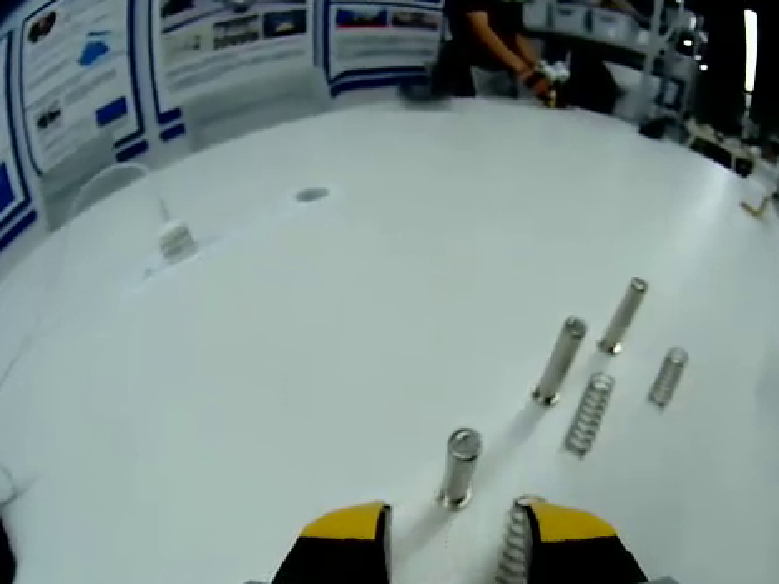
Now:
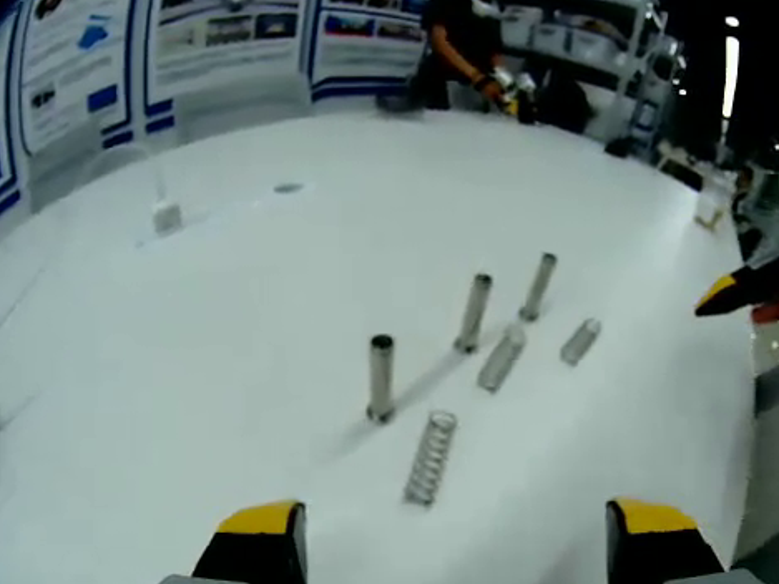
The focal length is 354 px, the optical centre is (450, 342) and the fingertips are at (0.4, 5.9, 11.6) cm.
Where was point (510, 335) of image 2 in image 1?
[595, 381]
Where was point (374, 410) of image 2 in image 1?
[448, 495]
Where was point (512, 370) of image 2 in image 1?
[601, 423]
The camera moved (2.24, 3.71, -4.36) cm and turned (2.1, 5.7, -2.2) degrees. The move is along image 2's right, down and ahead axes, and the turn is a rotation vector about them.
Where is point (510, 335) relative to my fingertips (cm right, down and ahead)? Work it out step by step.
Match in image 1: (595, 381)
Lens distortion: small
With the camera's turn undone = (595, 381) rotated by (-2.1, -5.7, 2.2) degrees = (554, 397)
Disparity in y = 397 - 335 = 62 px
Pixels from centre = 397 - 342 = 55 px
Depth = (focal length * move down - pixels from centre * move ahead) / disparity = (354 * 3.71 - 55 * (-4.36)) / 62 = (1313.34 - (-239.8)) / 62 = 1553.14 / 62 = 25.1 cm
Right of the camera = (x - centre x) * depth / focal length = (510 - 450) * 25.1 / 354 = 4.3 cm
Down from the camera = (y - centre y) * depth / focal length = (335 - 342) * 25.1 / 354 = -0.5 cm
Offset = (right, down, depth) - fingertips = (4.3, -0.5, 25.1) - (0.4, 5.9, 11.6) = (3.9, -6.4, 13.5) cm
Between the fingers? no
